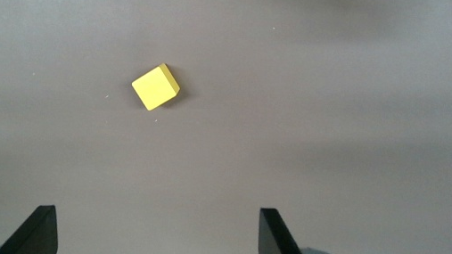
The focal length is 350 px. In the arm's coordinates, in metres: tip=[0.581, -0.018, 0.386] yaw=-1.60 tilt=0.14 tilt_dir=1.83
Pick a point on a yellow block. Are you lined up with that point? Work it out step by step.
Yellow block: pixel (157, 86)
Going straight down, the gripper lands at: (207, 91)
Offset right in the image ≈ -0.068 m
Offset up in the image ≈ 0.016 m
Image right, in the arm's axes = (cos(yaw), sin(yaw)) = (cos(-1.60), sin(-1.60)) = (-0.029, -1.000)
Image up, in the arm's axes = (-sin(yaw), cos(yaw)) = (1.000, -0.029)
Move = offset right · image right + offset up · image up = -0.068 · (-0.029, -1.000) + 0.016 · (1.000, -0.029) = (0.018, 0.068) m
Goal = tip + move = (0.581, -0.018) + (0.018, 0.068) = (0.599, 0.050) m
Distance to move = √(0.018² + 0.068²) = 0.070 m
Lined up (within 0.02 m)? 0.070 ≥ 0.02, so no
